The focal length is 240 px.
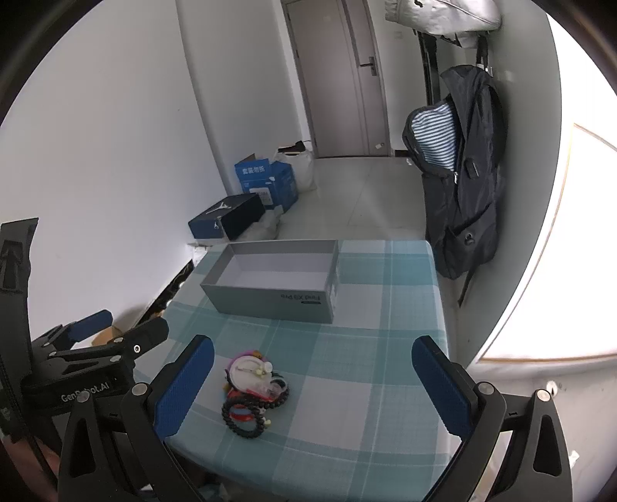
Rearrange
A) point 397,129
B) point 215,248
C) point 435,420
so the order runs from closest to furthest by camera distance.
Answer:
point 435,420 < point 215,248 < point 397,129

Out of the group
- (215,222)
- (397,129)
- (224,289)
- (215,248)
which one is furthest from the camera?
(397,129)

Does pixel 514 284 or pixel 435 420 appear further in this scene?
pixel 514 284

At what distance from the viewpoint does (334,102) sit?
2015 mm

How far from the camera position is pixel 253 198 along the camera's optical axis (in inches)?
48.06

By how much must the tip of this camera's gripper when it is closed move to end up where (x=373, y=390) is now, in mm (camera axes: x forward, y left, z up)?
(94, -60, -94)

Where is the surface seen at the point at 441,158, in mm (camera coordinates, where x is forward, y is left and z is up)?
(382, -246, 212)

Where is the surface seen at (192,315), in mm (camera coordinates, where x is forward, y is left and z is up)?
(354, 205, -80)

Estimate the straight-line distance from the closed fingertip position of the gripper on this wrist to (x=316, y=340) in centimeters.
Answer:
16.8

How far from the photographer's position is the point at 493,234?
39.0 cm

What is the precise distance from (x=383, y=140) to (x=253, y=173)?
1506 millimetres

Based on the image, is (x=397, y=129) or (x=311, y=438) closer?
(x=311, y=438)

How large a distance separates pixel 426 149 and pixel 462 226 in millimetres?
172

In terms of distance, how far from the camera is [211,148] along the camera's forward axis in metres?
1.222

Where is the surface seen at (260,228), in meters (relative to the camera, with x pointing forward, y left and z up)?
(1.190, 0.278, 0.202)

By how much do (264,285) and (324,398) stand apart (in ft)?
0.679

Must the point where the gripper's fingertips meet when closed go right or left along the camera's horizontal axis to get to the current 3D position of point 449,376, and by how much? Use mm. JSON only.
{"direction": "right", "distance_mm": 49}

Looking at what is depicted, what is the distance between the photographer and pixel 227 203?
4.051 feet

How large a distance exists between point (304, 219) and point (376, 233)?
0.465 metres

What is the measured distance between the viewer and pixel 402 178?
1.715 metres

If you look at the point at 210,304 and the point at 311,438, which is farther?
the point at 210,304

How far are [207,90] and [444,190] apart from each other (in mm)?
1456

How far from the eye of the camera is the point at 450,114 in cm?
33.3

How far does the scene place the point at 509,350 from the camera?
41.4cm

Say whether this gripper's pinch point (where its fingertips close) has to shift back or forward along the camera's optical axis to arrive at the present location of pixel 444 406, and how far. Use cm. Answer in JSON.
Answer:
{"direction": "back", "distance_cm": 6.0}

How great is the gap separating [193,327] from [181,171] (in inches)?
41.58

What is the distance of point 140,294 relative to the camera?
2.944ft
